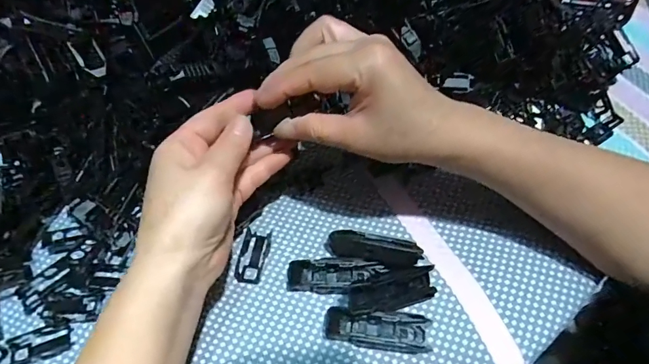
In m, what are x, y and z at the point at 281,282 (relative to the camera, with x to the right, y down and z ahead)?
(-0.031, 0.072, 0.289)

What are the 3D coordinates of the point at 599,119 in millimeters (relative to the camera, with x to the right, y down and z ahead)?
(230, -52, 338)

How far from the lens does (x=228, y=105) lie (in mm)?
266

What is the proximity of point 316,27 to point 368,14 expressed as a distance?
15.5 cm

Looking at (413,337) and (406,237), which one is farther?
(406,237)

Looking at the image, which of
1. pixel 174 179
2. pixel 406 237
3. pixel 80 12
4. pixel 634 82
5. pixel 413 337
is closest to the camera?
pixel 174 179

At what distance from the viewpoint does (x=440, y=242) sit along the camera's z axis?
0.301 metres

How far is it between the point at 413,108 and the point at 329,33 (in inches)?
3.02

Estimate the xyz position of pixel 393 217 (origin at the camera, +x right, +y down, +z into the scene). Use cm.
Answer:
(5.3, 2.8, 31.4)

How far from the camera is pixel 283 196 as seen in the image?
12.99 inches

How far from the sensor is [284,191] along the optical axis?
0.332 meters

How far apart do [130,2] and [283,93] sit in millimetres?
201

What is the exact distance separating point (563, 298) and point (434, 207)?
0.104 metres

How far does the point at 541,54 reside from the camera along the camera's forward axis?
351 mm

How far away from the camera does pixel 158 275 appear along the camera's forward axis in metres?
0.204

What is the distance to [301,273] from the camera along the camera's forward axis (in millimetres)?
289

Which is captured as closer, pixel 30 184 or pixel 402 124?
pixel 402 124

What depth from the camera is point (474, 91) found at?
34.1cm

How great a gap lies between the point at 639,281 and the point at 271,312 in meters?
0.236

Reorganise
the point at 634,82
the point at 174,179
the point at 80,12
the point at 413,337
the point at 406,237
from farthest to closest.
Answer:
1. the point at 634,82
2. the point at 80,12
3. the point at 406,237
4. the point at 413,337
5. the point at 174,179

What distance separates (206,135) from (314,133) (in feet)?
0.221

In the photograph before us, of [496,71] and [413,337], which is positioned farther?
[496,71]

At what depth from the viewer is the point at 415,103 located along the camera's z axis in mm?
221
